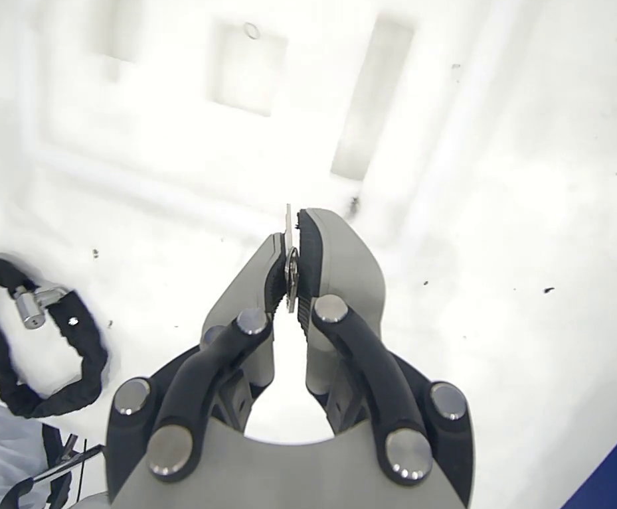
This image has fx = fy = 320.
Who's closer to the camera, pixel [527, 328] or pixel [277, 85]? Answer: pixel [277, 85]
Who's closer to the camera, pixel [4, 196] or pixel [489, 117]? Answer: pixel [489, 117]
Who's closer to the camera, pixel [424, 81] or pixel [523, 227]? Answer: pixel [424, 81]
How much distance separates the camera from pixel [135, 354]? Answer: roughly 35.0 cm
How far is it from pixel [135, 354] over to pixel [489, 117]? Answer: roughly 40.4 cm
